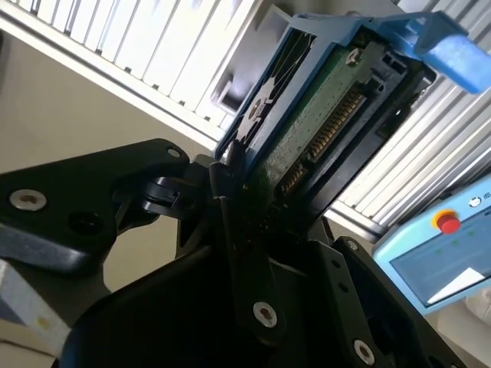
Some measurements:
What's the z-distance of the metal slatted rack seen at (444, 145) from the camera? 44.1 centimetres
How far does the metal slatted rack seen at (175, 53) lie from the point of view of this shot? 38.8 centimetres
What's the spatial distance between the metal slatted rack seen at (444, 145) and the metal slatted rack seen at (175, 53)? 40.1 centimetres
